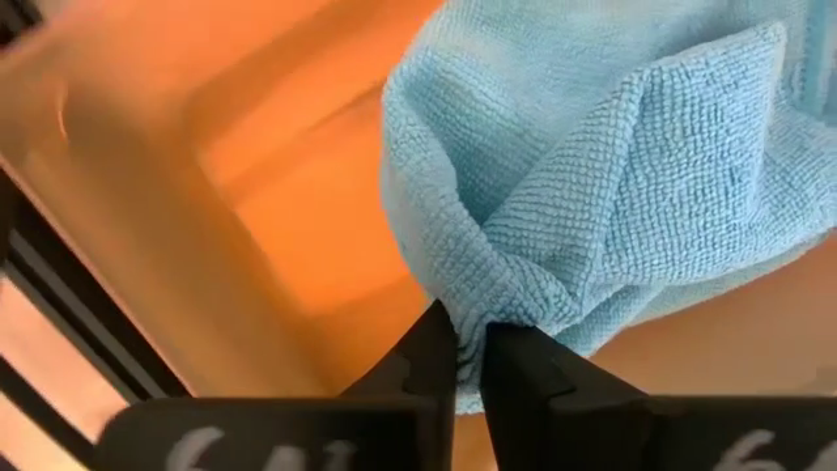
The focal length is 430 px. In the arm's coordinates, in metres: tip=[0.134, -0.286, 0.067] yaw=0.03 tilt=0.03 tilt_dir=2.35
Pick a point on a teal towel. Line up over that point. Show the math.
Teal towel: pixel (478, 308)
Where the gripper would land: (449, 226)
Error right in the image ≈ 0.001 m
Error up in the image ≈ 0.013 m (as if seen from straight overhead; perspective puts the point's pixel below the landing spot)
Image right, in the arm's axes = (cos(yaw), sin(yaw)) = (cos(0.03), sin(0.03)) = (1.000, 0.030)
Image up, in the arm's axes = (-sin(yaw), cos(yaw)) = (-0.030, 1.000)
Move = error right · image right + error up · image up = 0.001 · (1.000, 0.030) + 0.013 · (-0.030, 1.000) = (0.001, 0.013) m
Target = tip + move = (0.134, -0.286) + (0.001, 0.013) = (0.135, -0.273) m
Length of the move = √(0.001² + 0.013²) = 0.013 m
Lined up to begin with (within 0.02 m)? 0.013 < 0.02, so yes
